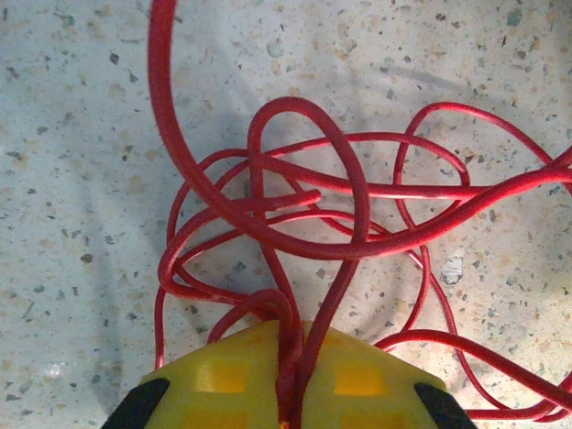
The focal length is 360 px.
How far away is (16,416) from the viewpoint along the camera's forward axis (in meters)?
0.085

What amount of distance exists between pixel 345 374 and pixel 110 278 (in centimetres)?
5.8

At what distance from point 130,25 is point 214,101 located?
0.078 ft

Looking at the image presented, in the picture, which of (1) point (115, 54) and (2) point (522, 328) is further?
(2) point (522, 328)

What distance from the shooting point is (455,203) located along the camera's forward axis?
0.317 feet

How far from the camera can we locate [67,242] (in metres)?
0.081

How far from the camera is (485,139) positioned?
3.92 inches

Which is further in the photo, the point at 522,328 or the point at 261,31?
the point at 522,328

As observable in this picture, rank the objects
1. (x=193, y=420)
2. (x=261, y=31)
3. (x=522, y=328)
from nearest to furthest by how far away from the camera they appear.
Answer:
1. (x=193, y=420)
2. (x=261, y=31)
3. (x=522, y=328)

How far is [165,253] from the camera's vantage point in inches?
3.05

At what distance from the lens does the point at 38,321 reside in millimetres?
82

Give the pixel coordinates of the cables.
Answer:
[308, 208]

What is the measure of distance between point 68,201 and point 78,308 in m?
0.026

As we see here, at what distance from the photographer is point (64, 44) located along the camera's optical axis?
0.247 ft

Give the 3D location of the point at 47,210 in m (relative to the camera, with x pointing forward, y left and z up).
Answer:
(0.079, 0.054, 0.001)

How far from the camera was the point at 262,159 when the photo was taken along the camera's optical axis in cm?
7.7

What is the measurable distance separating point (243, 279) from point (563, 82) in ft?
0.350

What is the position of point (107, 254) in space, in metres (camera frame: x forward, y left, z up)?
(0.083, 0.042, -0.009)
